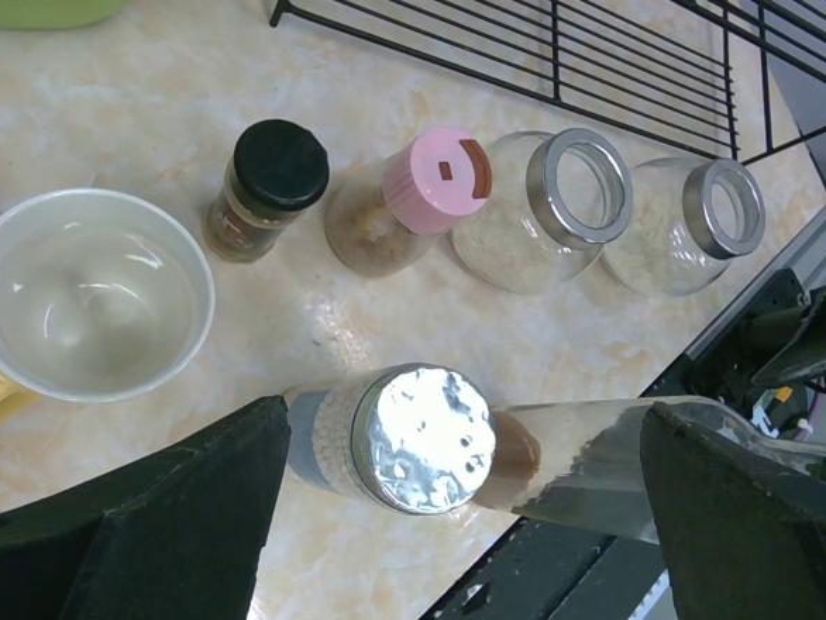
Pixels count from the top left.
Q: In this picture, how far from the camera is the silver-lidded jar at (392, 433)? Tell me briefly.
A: From where the picture was taken, the silver-lidded jar at (392, 433) is about 0.222 m away.
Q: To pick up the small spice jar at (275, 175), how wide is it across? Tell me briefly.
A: To grasp the small spice jar at (275, 175), the gripper must open about 0.038 m.
